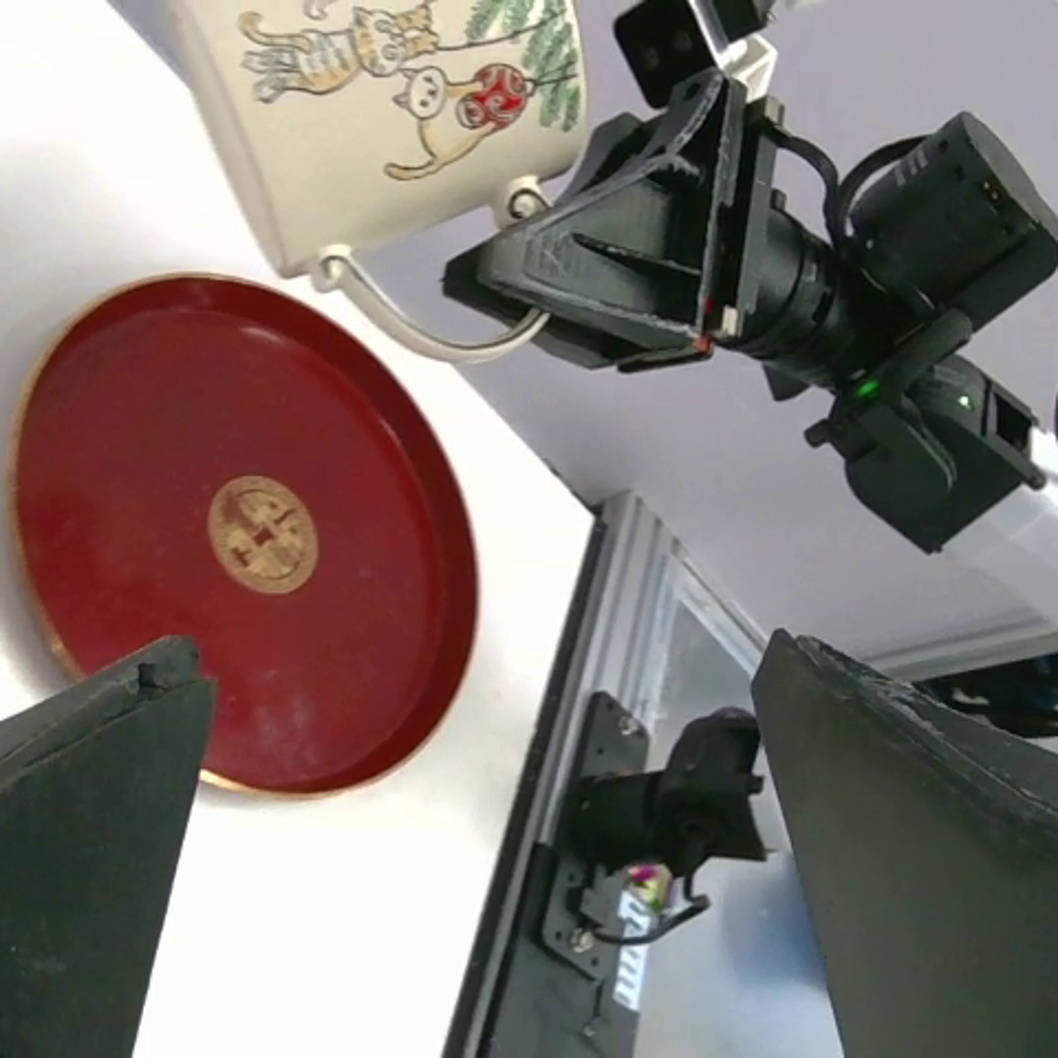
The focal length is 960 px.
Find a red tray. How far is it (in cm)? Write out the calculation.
Location: (241, 508)
Opposite edges: (42, 367), (452, 697)
Size in the image = √((452 − 42)² + (697 − 367)²) = 526 px
Physical size ≈ 29.6 cm
Distance from the camera = focal length × physical size ÷ size in the image = 960 × 29.6 ÷ 526 = 54.0 cm
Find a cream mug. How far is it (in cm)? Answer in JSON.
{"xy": [391, 109], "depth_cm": 28.5}
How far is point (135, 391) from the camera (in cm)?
51.1
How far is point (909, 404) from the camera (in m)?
0.395
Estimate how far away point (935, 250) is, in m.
0.368
